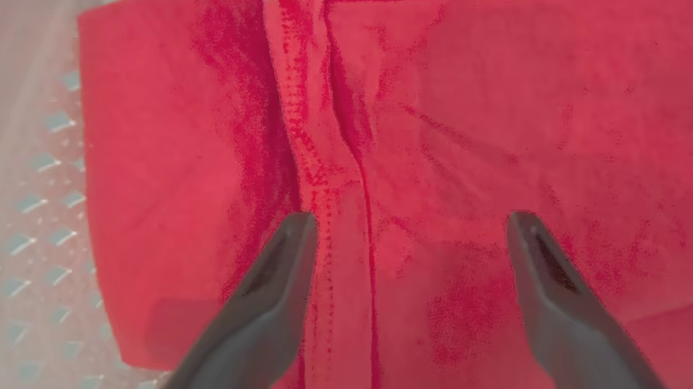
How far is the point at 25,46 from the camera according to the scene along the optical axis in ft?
0.460

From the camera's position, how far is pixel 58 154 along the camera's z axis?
0.534 ft

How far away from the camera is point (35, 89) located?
148 mm

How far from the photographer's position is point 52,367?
0.523ft

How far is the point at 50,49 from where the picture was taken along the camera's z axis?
14.6cm

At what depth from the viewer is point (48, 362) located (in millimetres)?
160

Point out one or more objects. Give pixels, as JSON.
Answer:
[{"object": "clothing", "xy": [590, 45]}]

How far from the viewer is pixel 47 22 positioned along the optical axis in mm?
142
